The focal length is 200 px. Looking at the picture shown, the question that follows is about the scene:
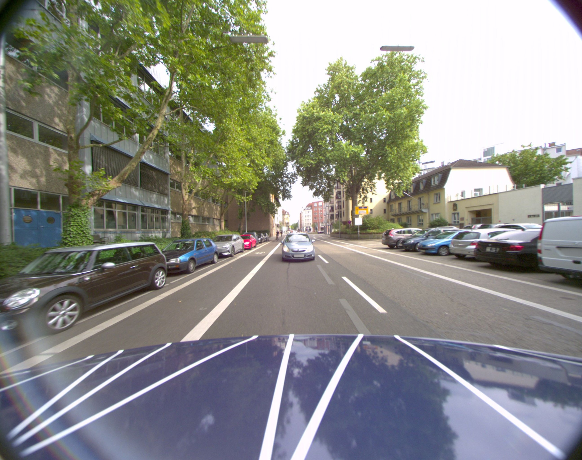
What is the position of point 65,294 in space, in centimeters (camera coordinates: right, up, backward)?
(-397, -109, -359)

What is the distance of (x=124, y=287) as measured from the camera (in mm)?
4766

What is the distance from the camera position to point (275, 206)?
142 ft

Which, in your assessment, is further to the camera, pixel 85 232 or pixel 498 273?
pixel 85 232

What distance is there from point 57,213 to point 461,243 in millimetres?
21857

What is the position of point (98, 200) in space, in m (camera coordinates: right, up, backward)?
(-9.32, 1.51, -9.81)

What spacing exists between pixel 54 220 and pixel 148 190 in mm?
7495

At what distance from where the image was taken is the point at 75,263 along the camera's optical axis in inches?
200

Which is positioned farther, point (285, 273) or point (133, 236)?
point (133, 236)

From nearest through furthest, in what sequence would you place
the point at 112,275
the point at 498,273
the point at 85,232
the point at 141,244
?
the point at 112,275, the point at 498,273, the point at 85,232, the point at 141,244

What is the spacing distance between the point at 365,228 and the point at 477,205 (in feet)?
45.9

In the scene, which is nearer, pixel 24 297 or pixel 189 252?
pixel 24 297

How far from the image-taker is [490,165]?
31.3 m

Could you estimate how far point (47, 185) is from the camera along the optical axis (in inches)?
447

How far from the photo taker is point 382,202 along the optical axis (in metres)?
49.1

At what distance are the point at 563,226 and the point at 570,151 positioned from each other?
7986 cm

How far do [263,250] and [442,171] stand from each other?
32.6m

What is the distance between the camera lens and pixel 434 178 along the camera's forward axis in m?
34.1

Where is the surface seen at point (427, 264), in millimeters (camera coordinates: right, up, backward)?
(6289, -1501, -9467)

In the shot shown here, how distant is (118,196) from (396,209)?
47595mm

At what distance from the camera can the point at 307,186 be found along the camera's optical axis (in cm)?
4115

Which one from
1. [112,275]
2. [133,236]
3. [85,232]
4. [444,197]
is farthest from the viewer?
[444,197]

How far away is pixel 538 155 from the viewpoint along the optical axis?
112ft
